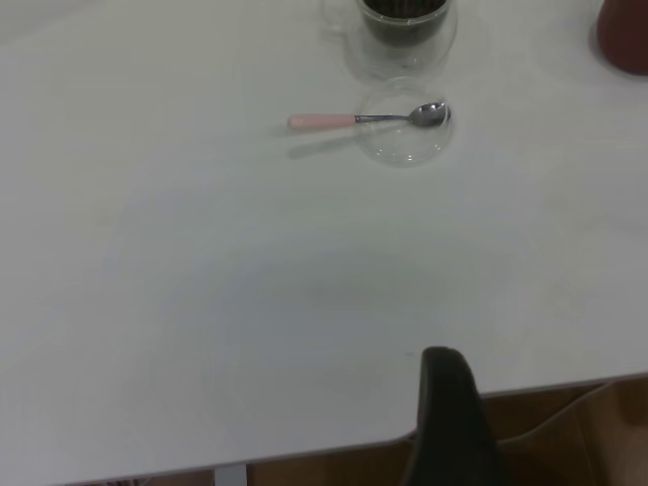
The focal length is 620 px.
Query: Report the depth value at the spot at pixel [93, 346].
Result: Roughly 19.0 inches from the viewpoint.
Query: Find the distance between the spoon and the camera.
Result: Looks like 21.8 inches.
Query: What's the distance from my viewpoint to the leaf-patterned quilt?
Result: I'd need a view that shows the leaf-patterned quilt, and this one doesn't.
Query: What distance is the spot at pixel [616, 391] from the camera at?
Result: Approximately 45.8 inches.
